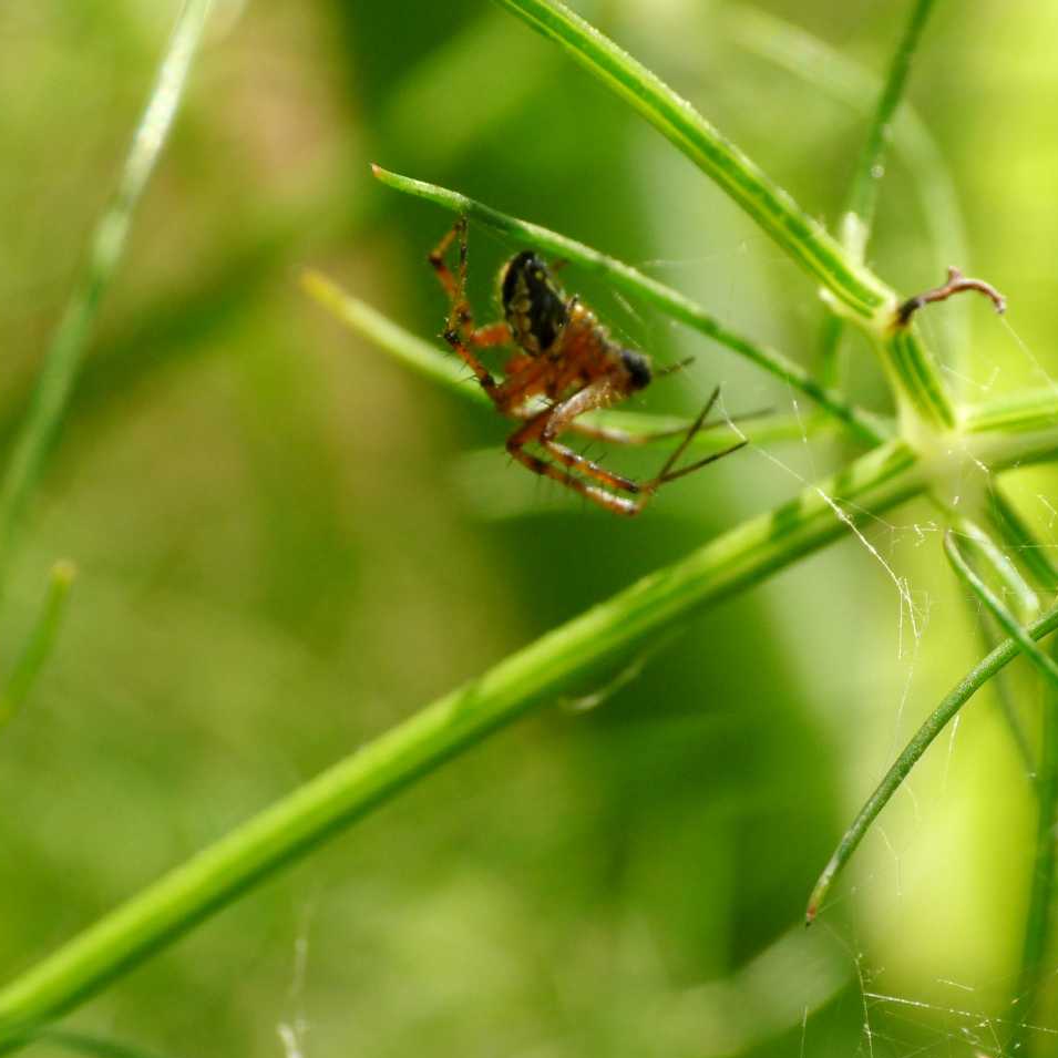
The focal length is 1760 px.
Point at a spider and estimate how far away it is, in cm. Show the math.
Position in the image: (558, 378)
Endpoints: (442, 239), (654, 492)
Span in the image = √((654 - 442)² + (492 - 239)²) = 330 px
Actual span ≈ 1.1 cm
Distance from the camera = focal length · actual span / span in the image = 1760 · 1.1 / 330 = 5.9 cm
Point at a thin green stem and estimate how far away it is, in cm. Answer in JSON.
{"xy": [1036, 896], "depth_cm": 5.2}
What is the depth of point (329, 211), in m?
0.082
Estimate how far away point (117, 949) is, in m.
0.053
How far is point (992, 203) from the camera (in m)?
0.076
